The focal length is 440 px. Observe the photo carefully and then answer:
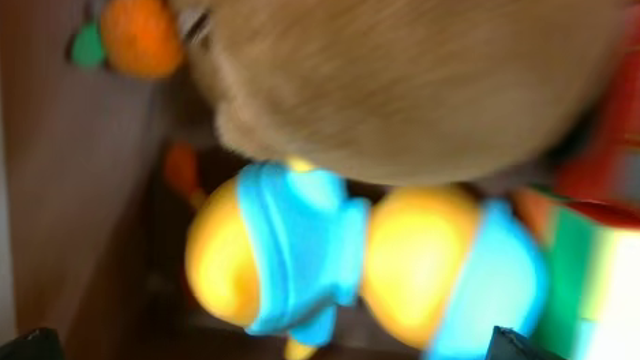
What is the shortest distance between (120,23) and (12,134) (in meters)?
0.04

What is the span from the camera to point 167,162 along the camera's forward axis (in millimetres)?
157

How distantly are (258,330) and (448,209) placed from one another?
0.212ft

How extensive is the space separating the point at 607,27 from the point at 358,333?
0.416ft

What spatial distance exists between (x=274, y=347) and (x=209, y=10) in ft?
0.41

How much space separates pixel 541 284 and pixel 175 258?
4.85 inches

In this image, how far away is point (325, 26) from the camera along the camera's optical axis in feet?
0.25

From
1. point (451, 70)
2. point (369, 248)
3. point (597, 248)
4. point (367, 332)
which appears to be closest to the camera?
point (451, 70)

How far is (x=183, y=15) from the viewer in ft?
0.33

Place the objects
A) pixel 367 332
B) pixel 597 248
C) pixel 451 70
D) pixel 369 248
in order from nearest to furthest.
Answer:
pixel 451 70 < pixel 597 248 < pixel 369 248 < pixel 367 332

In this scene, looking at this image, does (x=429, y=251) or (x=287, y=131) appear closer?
(x=287, y=131)

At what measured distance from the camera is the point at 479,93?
80 mm

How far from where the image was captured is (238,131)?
4.08 inches

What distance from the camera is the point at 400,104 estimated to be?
81mm

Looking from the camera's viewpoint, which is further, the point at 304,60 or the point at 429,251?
the point at 429,251

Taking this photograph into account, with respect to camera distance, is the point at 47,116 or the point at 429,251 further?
the point at 429,251

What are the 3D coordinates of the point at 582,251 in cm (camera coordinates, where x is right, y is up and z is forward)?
(6.4, -1.8, 11.4)

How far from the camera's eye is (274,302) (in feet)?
0.39

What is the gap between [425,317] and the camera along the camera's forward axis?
126 millimetres

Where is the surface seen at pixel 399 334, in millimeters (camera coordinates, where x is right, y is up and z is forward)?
(23, -46, 132)

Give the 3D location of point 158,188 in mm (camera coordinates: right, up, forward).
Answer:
(-60, -3, 161)

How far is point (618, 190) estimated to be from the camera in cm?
10.8

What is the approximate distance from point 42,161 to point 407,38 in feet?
0.27
